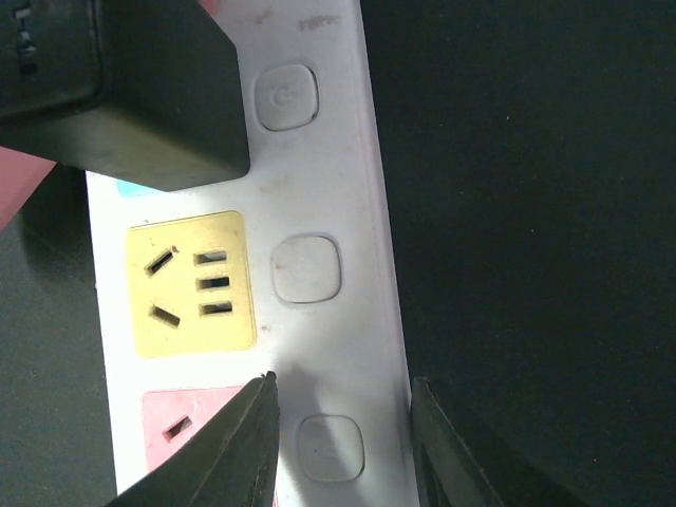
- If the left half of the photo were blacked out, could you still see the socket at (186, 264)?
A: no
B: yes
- A
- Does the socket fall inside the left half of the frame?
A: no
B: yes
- B
